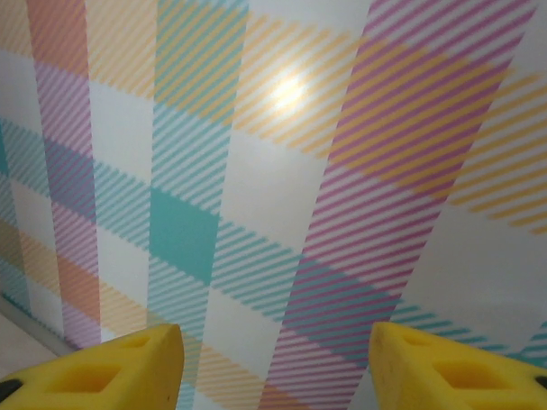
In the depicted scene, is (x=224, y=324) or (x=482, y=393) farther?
(x=224, y=324)

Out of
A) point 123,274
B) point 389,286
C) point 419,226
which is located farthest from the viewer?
point 123,274

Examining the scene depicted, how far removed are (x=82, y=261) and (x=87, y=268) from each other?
0.012 meters

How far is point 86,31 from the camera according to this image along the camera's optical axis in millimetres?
336

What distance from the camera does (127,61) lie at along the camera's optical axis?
32.5cm

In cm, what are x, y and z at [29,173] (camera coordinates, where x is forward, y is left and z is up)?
(46.6, 32.6, 4.2)

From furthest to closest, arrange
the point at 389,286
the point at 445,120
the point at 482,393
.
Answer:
1. the point at 389,286
2. the point at 445,120
3. the point at 482,393

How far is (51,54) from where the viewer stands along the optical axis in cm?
36.8

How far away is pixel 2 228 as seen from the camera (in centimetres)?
55.5

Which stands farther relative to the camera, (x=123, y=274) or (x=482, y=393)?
(x=123, y=274)

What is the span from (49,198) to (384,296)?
0.434 m

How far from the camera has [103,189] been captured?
15.97 inches

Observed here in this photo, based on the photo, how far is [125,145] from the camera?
1.194 ft

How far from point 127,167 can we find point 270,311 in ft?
0.695

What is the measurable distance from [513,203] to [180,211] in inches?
11.08

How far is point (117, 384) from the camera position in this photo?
0.215 feet

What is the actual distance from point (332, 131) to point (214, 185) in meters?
0.123

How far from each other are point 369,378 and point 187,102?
0.297m

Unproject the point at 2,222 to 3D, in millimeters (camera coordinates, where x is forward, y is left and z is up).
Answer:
(548, 427, -27)

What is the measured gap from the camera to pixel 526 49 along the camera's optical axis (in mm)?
195

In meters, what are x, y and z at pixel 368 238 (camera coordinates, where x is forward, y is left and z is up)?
(0.276, -0.074, -0.026)

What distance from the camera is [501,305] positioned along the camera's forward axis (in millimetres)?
246

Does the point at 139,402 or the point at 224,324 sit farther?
the point at 224,324
